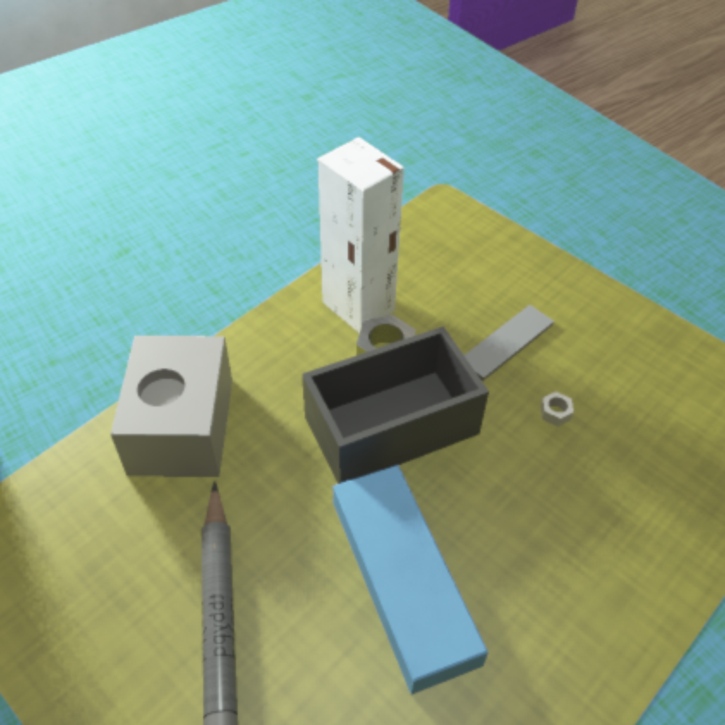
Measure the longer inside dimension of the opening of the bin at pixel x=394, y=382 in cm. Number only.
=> 7.7
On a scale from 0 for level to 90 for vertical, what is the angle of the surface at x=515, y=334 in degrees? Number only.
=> 0
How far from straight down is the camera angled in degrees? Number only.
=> 40
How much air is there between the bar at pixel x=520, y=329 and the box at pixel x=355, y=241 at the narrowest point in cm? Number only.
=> 5.6
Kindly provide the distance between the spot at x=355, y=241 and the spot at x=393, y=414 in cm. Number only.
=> 9.8
